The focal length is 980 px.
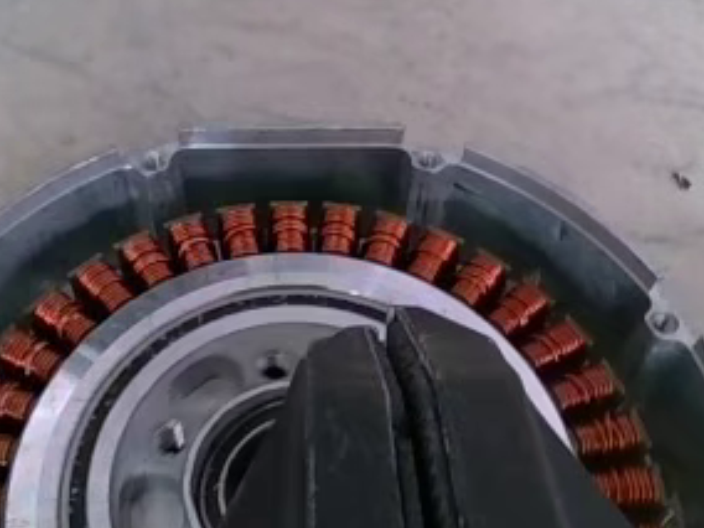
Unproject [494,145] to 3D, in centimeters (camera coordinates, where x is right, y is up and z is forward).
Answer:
(2.2, 1.9, 15.6)

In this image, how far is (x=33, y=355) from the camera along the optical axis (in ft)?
0.352

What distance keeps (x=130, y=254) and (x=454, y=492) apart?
0.199ft

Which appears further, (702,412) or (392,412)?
(702,412)

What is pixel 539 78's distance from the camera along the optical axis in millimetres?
165

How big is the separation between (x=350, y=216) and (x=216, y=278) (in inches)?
0.74

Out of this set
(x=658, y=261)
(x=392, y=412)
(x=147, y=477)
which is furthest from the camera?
(x=658, y=261)

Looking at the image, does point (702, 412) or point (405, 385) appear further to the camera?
point (702, 412)

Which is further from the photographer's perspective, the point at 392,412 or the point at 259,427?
the point at 259,427

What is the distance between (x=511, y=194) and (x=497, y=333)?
2.0 cm

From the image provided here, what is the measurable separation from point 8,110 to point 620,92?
100 millimetres

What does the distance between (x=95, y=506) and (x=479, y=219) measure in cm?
5.7

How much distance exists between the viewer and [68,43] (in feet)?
0.540

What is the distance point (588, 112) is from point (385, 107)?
3.3 centimetres

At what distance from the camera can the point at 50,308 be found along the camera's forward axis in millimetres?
110

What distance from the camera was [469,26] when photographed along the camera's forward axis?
0.170m

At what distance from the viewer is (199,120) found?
15.7 centimetres

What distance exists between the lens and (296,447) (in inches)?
2.74

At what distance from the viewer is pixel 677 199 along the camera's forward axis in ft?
0.501

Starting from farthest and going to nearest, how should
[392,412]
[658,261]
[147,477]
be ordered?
[658,261] → [147,477] → [392,412]

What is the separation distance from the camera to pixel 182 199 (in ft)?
0.409

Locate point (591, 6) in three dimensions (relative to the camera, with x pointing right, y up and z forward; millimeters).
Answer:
(42, 45, 175)

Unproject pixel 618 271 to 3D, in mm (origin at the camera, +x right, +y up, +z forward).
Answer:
(31, -1, 118)
